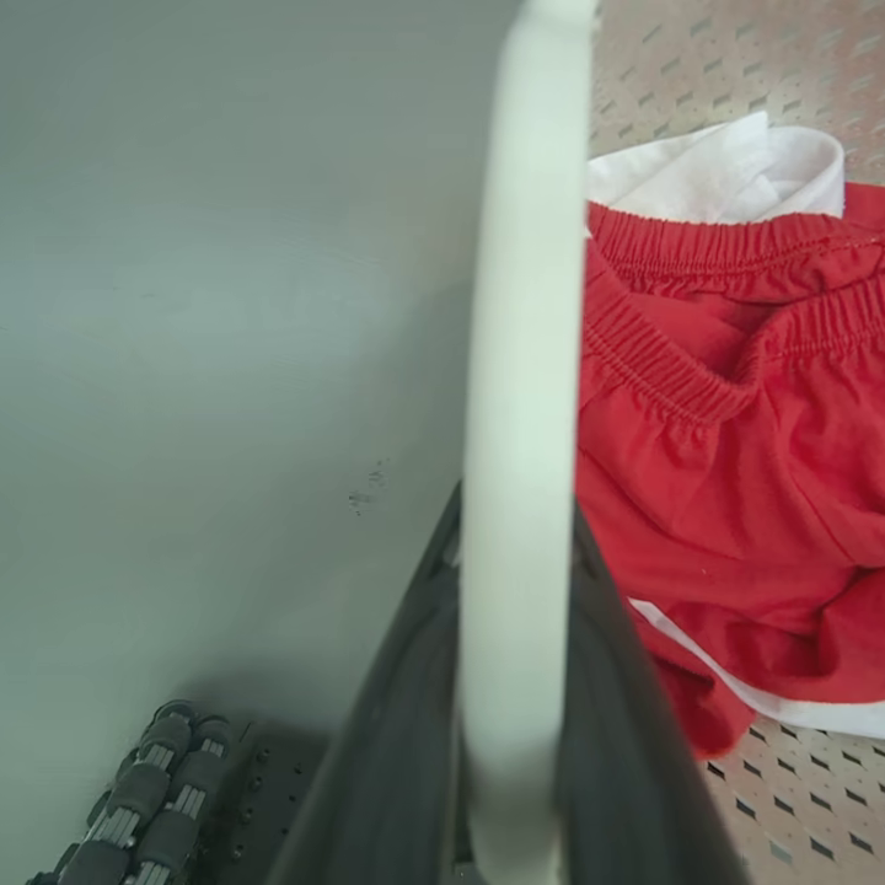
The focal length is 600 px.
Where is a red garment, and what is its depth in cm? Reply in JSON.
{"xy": [826, 467], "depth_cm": 18.6}
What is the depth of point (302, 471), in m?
0.213
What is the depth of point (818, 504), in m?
0.187
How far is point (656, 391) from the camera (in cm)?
17.1
